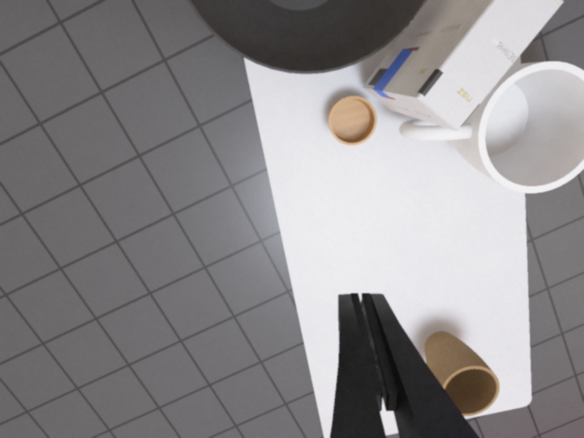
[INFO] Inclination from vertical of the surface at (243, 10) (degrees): 39
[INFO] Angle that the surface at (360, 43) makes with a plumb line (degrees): 28
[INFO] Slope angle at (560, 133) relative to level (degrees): 85
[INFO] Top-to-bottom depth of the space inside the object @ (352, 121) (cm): 1.1
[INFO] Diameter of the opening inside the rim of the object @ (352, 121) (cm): 3.3
